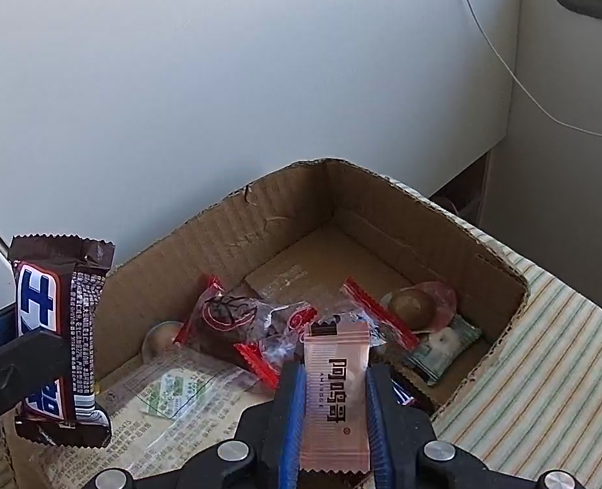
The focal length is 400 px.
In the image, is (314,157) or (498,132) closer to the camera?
(314,157)

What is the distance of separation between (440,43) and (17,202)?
1.302 feet

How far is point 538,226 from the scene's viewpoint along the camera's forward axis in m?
0.590

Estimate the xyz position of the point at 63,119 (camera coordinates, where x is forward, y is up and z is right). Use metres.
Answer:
(0.188, 0.072, -0.135)

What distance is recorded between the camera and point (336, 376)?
0.118 m

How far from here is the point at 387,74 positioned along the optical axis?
1.109 ft

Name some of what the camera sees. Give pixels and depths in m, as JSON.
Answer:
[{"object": "bar", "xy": [59, 345], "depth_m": 0.110}, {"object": "small green-printed packet", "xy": [447, 348], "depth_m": 0.205}, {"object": "white curved panel", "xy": [134, 60], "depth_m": 0.200}, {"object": "open brown corrugated cardboard box", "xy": [172, 254], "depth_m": 0.236}]

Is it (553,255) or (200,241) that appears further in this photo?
(553,255)

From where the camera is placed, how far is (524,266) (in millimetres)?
242

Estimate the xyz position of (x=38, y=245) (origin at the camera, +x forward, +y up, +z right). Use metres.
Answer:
(0.116, 0.001, -0.091)

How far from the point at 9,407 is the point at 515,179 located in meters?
0.690

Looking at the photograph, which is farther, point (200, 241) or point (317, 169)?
point (317, 169)

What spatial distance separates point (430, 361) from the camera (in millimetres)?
201

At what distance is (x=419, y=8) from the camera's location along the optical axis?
0.317m

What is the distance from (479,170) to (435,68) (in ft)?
1.018

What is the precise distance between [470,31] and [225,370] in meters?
0.429

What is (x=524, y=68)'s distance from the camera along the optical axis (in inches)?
18.50

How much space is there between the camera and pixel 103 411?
126mm
